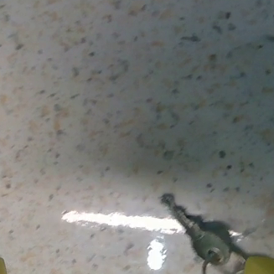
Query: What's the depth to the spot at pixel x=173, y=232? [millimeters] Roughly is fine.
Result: Approximately 118 mm
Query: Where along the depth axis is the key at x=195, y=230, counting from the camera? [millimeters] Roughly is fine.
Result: Approximately 115 mm
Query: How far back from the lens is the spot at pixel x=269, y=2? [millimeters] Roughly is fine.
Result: Approximately 95 mm
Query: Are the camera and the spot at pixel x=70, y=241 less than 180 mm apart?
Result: Yes
